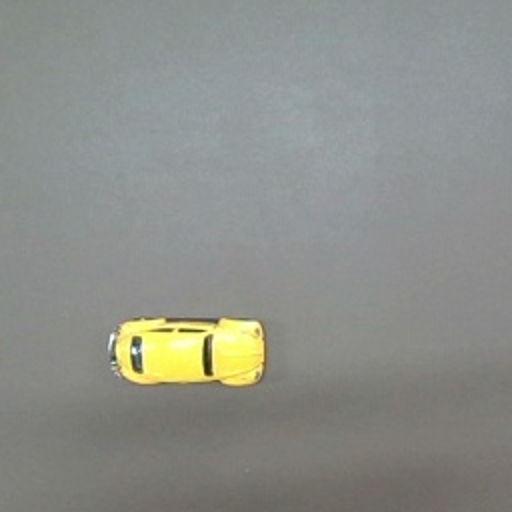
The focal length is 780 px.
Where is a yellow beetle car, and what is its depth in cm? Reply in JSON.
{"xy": [153, 351], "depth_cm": 53.7}
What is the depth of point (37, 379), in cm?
57.1
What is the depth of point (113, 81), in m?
0.536
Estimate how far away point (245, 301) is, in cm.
56.5
